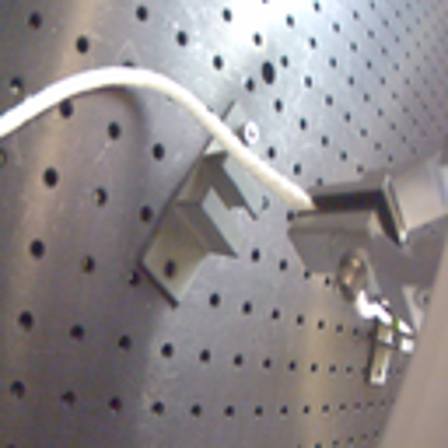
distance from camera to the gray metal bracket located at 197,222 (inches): 7.1
